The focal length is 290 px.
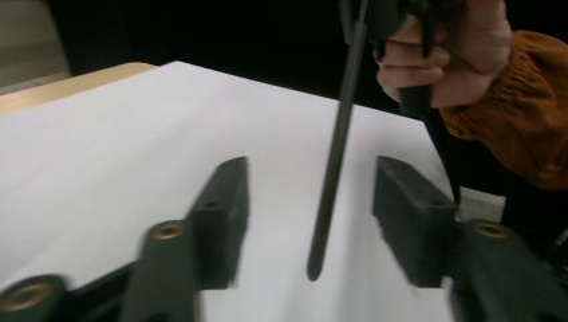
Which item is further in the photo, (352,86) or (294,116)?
(294,116)

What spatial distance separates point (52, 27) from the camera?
136.7 cm

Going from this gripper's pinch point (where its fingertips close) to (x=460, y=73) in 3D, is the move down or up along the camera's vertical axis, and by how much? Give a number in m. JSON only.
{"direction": "up", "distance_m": 0.081}

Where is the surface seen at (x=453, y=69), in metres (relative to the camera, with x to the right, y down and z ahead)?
(0.141, -0.077, 0.242)

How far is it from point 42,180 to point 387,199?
286mm

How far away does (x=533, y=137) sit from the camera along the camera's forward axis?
26.6 centimetres

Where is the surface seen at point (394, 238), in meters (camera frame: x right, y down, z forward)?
(0.033, 0.023, 0.088)

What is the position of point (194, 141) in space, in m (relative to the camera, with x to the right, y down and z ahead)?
(-0.104, -0.023, 0.338)

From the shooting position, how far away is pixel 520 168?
294mm

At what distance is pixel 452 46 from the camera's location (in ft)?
0.751

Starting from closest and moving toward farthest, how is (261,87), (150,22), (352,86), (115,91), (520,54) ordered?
1. (352,86)
2. (520,54)
3. (115,91)
4. (261,87)
5. (150,22)

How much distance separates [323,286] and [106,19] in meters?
1.374

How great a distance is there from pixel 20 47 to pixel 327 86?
136.9cm

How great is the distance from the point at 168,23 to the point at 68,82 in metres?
0.776

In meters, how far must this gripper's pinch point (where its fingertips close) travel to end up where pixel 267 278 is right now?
0.117

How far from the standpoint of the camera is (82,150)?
289 millimetres

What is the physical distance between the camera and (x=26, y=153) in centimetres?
27.3

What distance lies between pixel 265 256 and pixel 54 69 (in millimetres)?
1753

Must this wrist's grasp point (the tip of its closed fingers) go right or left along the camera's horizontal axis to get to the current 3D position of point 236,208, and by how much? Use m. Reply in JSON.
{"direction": "left", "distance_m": 0.023}

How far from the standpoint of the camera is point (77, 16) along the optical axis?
1065mm

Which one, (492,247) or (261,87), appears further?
(261,87)

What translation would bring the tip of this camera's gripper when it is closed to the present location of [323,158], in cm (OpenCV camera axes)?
(3.7, -1.0, 23.5)

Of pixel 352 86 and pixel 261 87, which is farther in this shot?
pixel 261 87

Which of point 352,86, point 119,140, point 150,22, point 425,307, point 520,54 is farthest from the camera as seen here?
point 150,22

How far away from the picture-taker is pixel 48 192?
0.236 meters

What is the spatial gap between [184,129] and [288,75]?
0.698 meters

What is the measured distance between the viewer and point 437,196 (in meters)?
0.077
